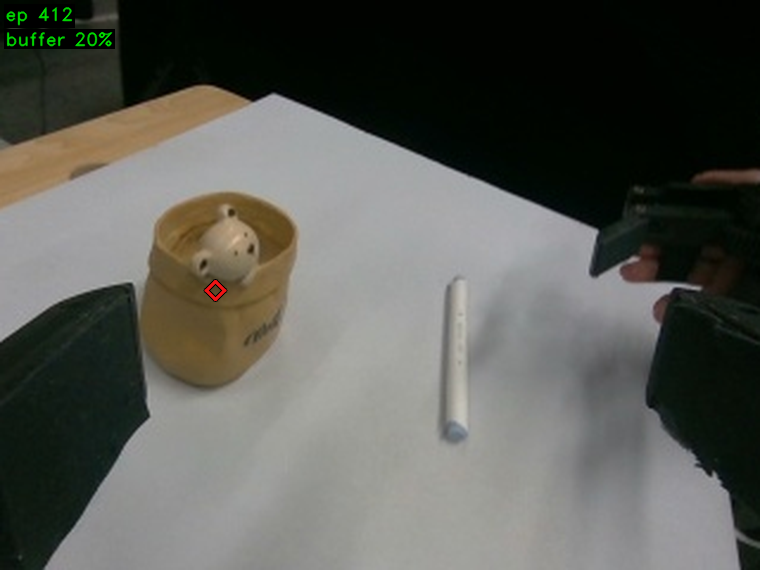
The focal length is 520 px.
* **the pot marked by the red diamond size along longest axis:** 10.9 cm.
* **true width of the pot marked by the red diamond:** 7.2 cm.
